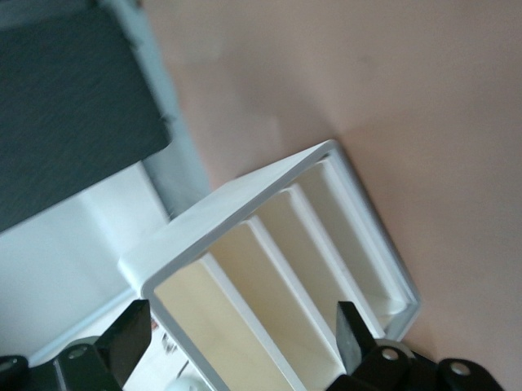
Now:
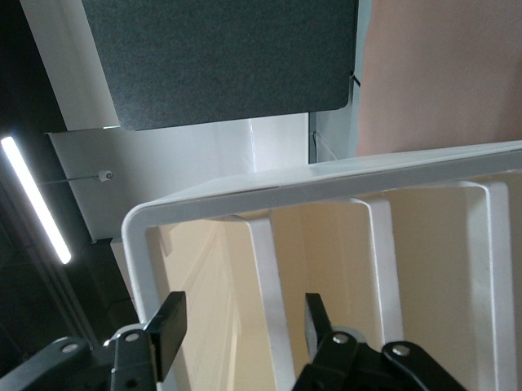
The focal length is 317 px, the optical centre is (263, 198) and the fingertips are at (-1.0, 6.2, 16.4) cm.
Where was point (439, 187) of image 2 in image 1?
[273, 196]
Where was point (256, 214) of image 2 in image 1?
[202, 253]
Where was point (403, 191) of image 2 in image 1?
[260, 207]
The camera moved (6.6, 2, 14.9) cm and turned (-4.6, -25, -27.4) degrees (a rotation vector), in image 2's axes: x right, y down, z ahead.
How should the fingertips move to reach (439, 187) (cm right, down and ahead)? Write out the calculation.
Same point in image 1: (273, 196)
Lens distortion: small
With the camera's turn undone = (273, 196) rotated by (4.6, 25, 27.4) degrees = (424, 210)
Parallax in y = 210 - 187 = 23 px
Pixels from centre = 210 - 198 = 12 px
Depth = (focal length * move down - pixels from centre * move ahead) / parallax = (317 * 2 - 12 * 14.9) / 23 = (634 - 178.8) / 23 = 455.2 / 23 = 19.8 cm
Right of the camera = (x - centre x) * depth / focal length = (439 - 263) * 19.8 / 317 = 11.0 cm
Down from the camera = (y - centre y) * depth / focal length = (187 - 198) * 19.8 / 317 = -0.7 cm
From the fingertips = (right, down, depth) - fingertips = (11.0, -0.7, 19.8) - (-1.0, 6.2, 16.4) = (12.0, -6.9, 3.4) cm
Between the fingers? no
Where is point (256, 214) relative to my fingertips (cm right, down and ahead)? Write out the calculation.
Same point in image 1: (202, 253)
Lens distortion: small
With the camera's turn undone = (202, 253) rotated by (4.6, 25, 27.4) degrees = (325, 227)
Parallax in x = 325 - 256 = 69 px
Pixels from centre = 325 - 263 = 62 px
Depth = (focal length * move right - pixels from centre * move ahead) / parallax = (317 * 6.6 - 62 * 14.9) / 69 = (2092.2 - 923.8) / 69 = 1168.4 / 69 = 16.9 cm
Right of the camera = (x - centre x) * depth / focal length = (256 - 263) * 16.9 / 317 = -0.4 cm
Down from the camera = (y - centre y) * depth / focal length = (214 - 198) * 16.9 / 317 = 0.9 cm
From the fingertips = (right, down, depth) - fingertips = (-0.4, 0.9, 16.9) - (-1.0, 6.2, 16.4) = (0.6, -5.3, 0.5) cm
Between the fingers? no
